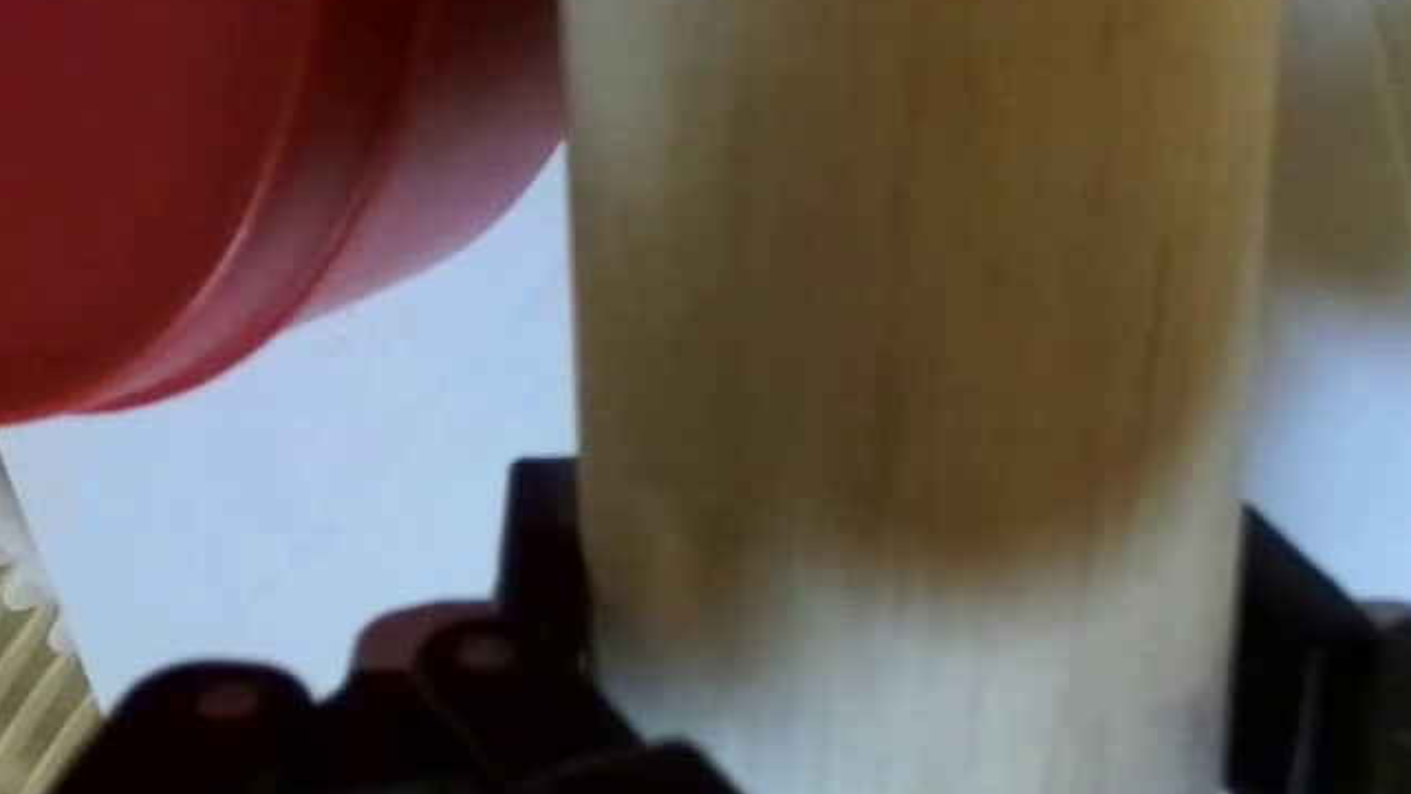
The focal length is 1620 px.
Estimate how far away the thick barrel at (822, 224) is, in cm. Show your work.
Real size ≈ 5.1 cm
Edge pixels: (574, 224), (1266, 224)
Size in the image = 1266 − 574 = 692 px
Distance = focal length × real size / size in the image = 1620 × 5.1 / 692 = 11.9 cm
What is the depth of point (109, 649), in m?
0.26
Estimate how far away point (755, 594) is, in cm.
12.6
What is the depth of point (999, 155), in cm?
11.0
